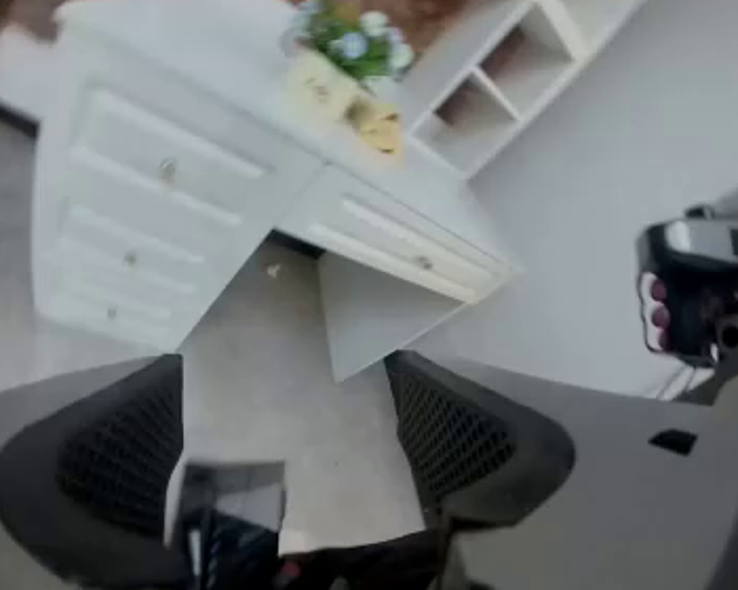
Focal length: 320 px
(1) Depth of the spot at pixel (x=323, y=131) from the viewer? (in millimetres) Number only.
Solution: 405
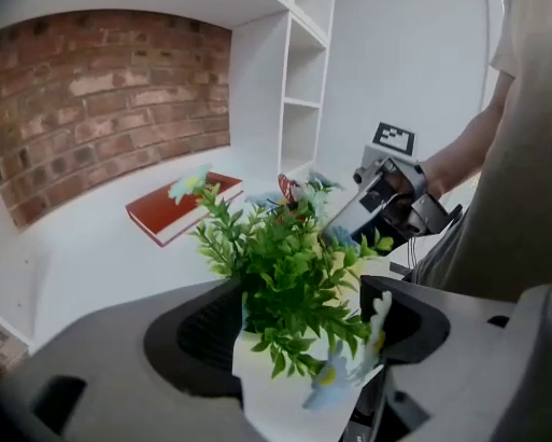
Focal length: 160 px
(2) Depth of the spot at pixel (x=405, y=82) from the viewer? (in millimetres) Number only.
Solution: 446
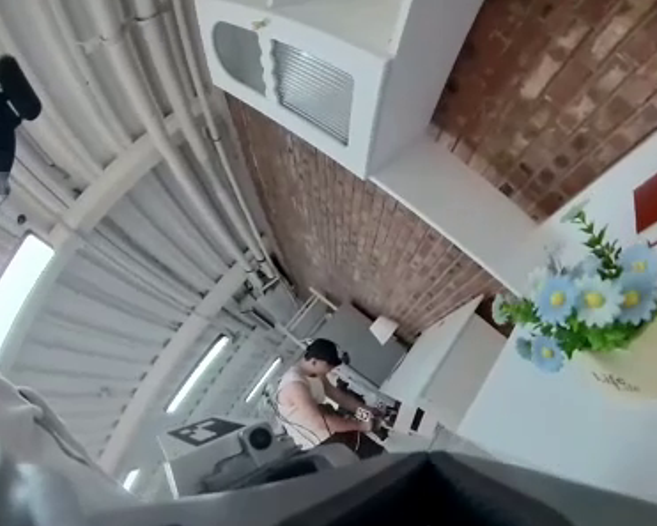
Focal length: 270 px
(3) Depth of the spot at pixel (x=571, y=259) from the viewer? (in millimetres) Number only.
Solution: 451
